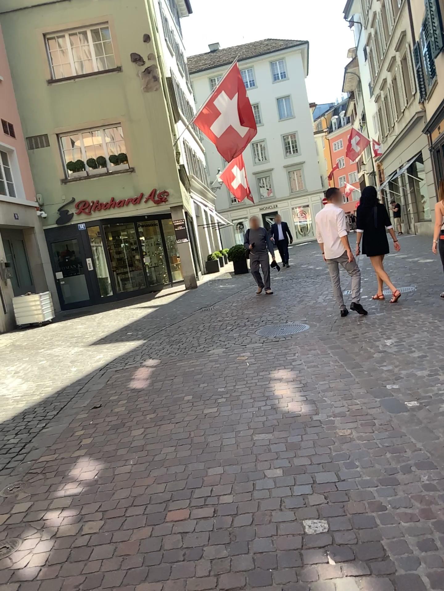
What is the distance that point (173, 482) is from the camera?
2.84 meters

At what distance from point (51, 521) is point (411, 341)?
11.9 ft

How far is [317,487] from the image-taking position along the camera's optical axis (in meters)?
2.55

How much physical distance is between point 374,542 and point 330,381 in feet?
6.97

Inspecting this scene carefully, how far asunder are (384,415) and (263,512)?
1296 mm

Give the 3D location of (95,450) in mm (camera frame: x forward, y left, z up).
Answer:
(3537, 917, -1122)

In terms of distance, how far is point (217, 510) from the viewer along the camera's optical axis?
8.13 ft

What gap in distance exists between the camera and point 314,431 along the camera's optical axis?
3229 mm

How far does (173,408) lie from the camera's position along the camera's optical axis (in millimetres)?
4129

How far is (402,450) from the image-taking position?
2.80m

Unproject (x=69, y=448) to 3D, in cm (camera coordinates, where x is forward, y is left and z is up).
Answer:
(368, 114, -115)

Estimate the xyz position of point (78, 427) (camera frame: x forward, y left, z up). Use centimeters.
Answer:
(410, 120, -111)

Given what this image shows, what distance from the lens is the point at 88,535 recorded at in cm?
245

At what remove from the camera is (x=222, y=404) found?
402 centimetres

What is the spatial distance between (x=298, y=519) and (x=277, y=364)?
256 centimetres

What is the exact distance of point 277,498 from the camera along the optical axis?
250 centimetres
